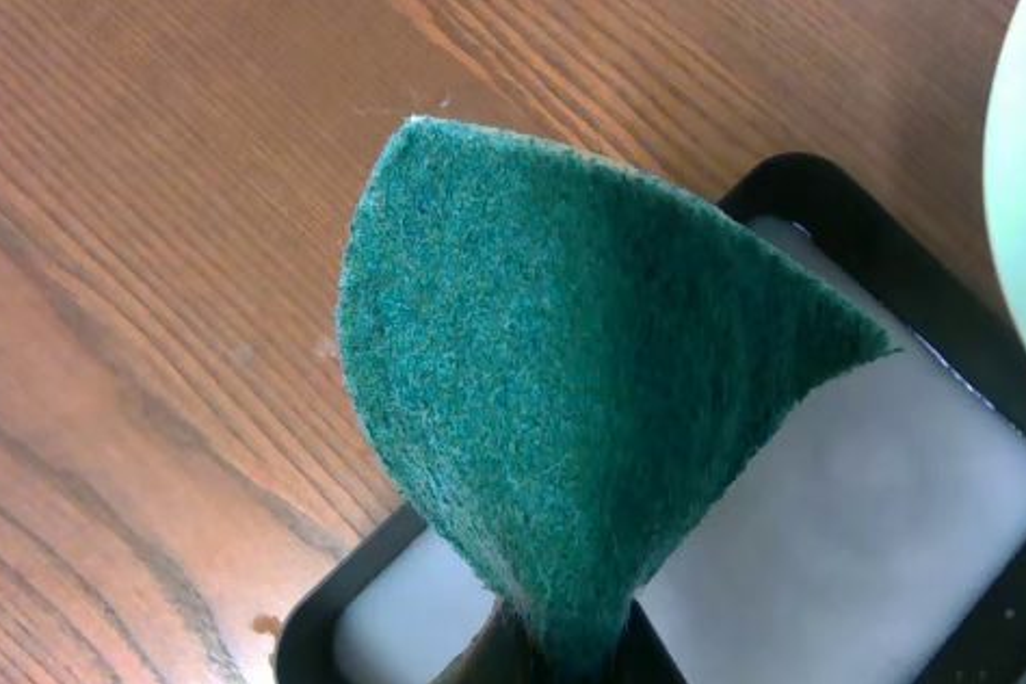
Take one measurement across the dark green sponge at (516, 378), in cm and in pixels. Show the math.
Actual size ≈ 4.9 cm
Edge pixels: (409, 496), (686, 193)
Size in the image = sqrt((686 - 409)^2 + (496 - 193)^2) = 411 px
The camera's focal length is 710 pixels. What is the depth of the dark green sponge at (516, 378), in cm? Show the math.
Distance from the camera = focal length * actual size / size in the image = 710 * 4.9 / 411 = 8.5 cm
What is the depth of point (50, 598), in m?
0.254
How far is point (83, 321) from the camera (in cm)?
27.3
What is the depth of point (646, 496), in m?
0.079
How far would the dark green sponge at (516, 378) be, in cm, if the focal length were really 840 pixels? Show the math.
Distance from the camera = focal length * actual size / size in the image = 840 * 4.9 / 411 = 10.0 cm
